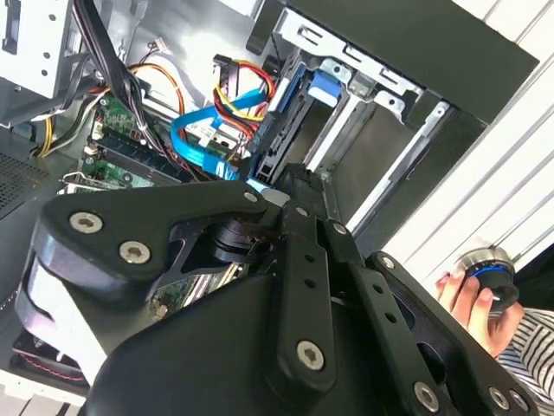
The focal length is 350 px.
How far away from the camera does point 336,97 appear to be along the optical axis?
0.186m

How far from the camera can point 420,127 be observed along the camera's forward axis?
0.188 metres

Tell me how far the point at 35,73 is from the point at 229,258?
0.554 ft

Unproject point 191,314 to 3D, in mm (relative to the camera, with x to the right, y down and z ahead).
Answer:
(-17, 21, 68)

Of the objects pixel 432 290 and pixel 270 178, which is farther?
pixel 432 290

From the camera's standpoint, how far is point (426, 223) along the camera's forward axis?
0.421 meters

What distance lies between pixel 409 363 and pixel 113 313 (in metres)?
0.061

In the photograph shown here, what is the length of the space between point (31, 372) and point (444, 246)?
481 millimetres

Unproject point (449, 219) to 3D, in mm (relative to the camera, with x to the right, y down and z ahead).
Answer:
(213, 16, 417)

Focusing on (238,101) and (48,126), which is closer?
(238,101)

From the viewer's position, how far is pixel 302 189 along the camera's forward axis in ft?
0.485

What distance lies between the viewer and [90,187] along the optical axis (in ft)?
1.213

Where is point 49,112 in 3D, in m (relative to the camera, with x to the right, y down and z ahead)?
(-0.175, -0.073, 0.264)

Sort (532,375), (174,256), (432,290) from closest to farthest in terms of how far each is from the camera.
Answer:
1. (174,256)
2. (432,290)
3. (532,375)

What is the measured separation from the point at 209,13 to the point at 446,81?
0.764ft

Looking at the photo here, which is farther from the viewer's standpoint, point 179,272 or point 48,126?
point 48,126

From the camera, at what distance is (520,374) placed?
0.728 m

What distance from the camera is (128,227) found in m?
0.075

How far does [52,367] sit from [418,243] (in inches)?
16.87

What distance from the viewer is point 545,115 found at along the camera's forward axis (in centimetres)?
34.8

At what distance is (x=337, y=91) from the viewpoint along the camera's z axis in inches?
7.38

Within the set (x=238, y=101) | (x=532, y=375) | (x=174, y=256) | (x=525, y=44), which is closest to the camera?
(x=174, y=256)

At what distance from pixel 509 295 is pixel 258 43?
0.421 meters
